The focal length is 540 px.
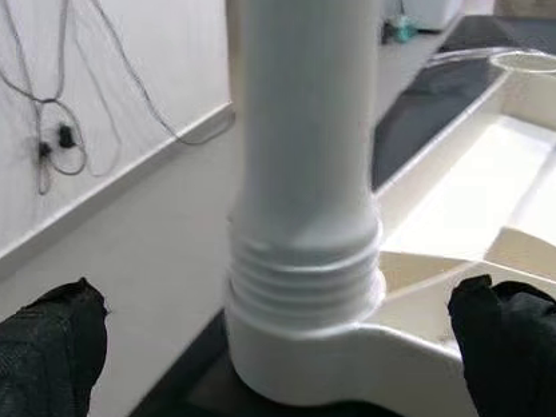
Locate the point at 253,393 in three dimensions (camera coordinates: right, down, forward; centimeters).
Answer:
(-0.9, 7.1, 20.2)

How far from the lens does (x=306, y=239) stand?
7.58 inches

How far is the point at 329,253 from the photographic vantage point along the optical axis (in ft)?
0.625

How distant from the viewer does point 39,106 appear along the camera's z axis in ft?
4.353

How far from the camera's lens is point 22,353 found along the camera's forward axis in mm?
71

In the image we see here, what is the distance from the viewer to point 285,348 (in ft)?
0.618

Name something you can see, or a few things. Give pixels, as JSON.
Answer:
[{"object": "upright white table leg", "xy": [304, 130]}]

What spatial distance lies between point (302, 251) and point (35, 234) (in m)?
1.389

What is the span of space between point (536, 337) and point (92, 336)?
71mm

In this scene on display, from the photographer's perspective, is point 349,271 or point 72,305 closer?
point 72,305

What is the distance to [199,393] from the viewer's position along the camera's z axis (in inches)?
7.96

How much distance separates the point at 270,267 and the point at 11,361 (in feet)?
0.404

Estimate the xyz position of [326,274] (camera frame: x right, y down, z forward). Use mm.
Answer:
(16, 23, 185)

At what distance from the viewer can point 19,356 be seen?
7.0cm

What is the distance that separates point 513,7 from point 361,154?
0.877m

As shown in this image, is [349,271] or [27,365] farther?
[349,271]

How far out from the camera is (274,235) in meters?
0.194

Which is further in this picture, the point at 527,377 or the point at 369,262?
the point at 369,262
